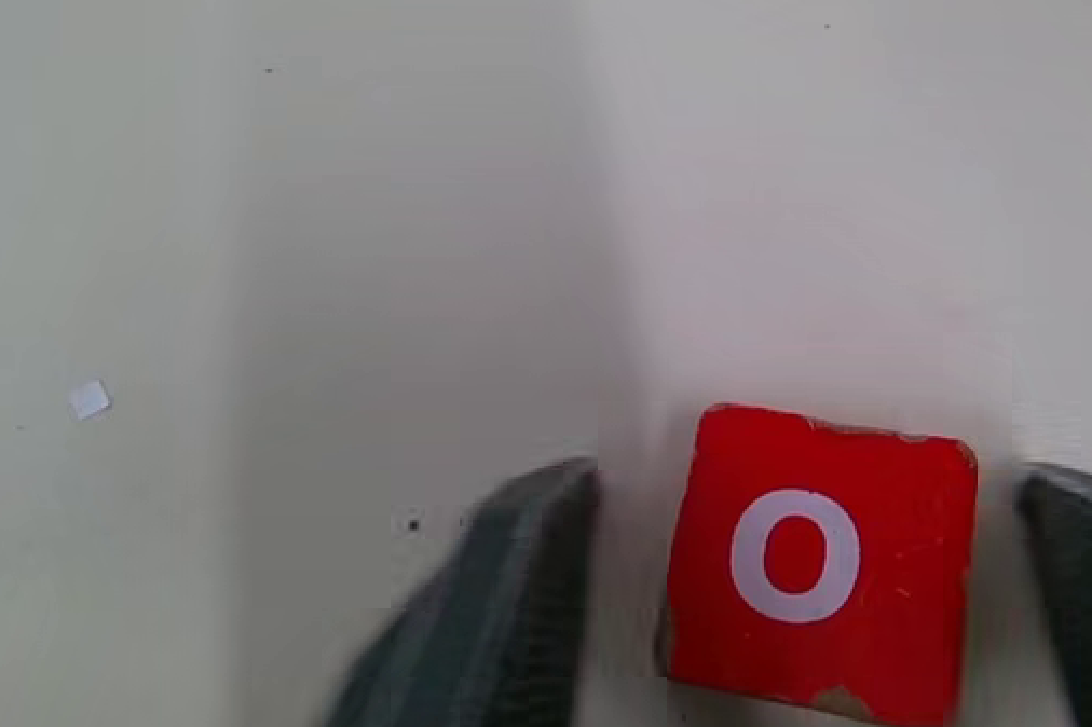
> Can I get the width of the red block in centimetres?
3.1 cm.
> Checking: how far is the red block from my camera right now in centimetres?
9.2 cm.
